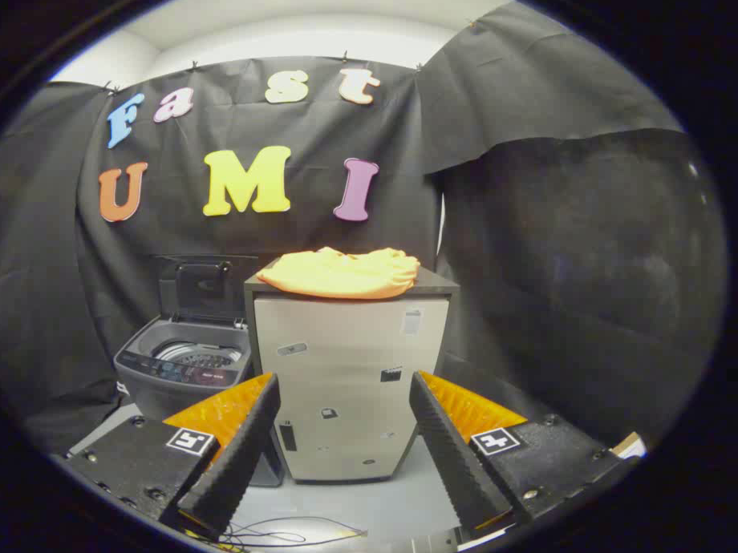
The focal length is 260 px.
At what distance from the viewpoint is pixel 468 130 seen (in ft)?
2.184

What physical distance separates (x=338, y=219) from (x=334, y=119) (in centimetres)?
51.1

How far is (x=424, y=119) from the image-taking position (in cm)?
90.0

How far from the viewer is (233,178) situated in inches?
33.44

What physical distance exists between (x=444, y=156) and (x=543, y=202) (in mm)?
451

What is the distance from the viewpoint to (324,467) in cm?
50.0

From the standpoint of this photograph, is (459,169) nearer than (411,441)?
No

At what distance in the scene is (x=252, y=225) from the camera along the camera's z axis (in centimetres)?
93.1

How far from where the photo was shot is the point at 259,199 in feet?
2.959

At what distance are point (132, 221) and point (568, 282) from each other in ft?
5.262

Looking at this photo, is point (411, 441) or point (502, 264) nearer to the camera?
point (411, 441)

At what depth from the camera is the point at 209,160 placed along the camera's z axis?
0.798 metres

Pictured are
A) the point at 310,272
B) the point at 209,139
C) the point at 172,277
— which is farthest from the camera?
the point at 209,139

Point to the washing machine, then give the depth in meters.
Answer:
(185, 369), 0.443 meters

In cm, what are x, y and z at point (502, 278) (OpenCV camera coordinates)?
(41.6, 0.7, 72.7)

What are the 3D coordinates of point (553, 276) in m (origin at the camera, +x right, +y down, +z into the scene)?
(0.477, -0.001, 0.536)

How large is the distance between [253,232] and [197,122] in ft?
2.221

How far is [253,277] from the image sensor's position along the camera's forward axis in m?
0.410

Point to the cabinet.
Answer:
(350,385)
